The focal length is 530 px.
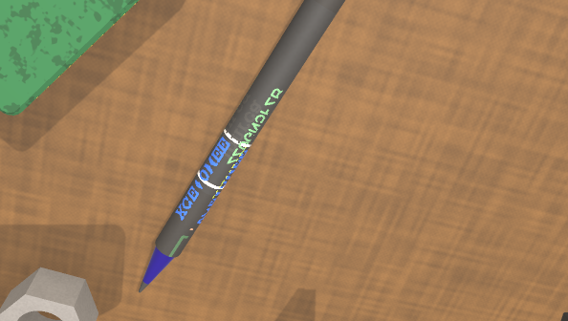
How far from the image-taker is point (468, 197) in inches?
6.61

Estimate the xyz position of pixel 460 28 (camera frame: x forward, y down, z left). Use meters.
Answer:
(0.144, -0.035, -0.047)

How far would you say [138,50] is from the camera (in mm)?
140

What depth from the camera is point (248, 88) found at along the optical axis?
147 mm

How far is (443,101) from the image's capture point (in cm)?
15.3

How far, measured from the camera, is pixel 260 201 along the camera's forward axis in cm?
16.3

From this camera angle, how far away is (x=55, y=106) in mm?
145

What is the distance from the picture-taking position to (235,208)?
164 millimetres

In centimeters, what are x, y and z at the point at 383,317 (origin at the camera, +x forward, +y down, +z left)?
(18.7, 5.5, -3.5)

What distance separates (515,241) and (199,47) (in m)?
0.118

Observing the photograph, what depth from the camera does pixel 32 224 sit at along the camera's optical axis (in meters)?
0.161
